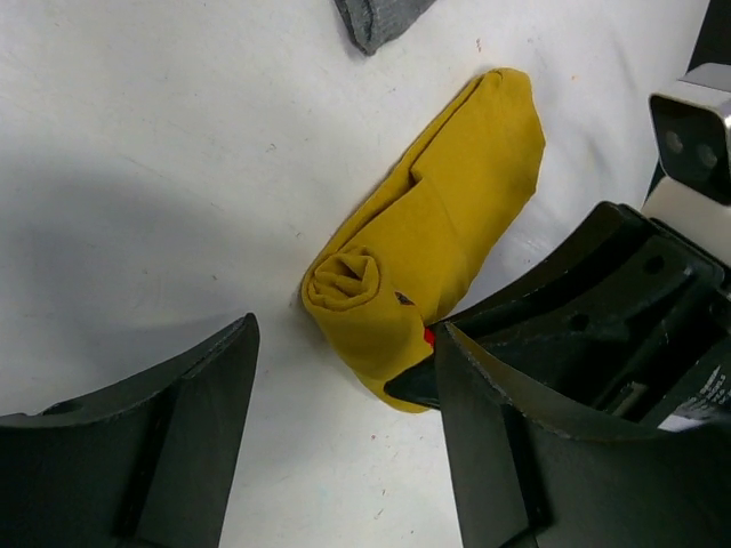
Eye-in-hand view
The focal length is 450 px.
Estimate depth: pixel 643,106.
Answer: 37.9 cm
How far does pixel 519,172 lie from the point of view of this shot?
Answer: 25.0 cm
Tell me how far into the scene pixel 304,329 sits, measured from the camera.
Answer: 18.3 cm
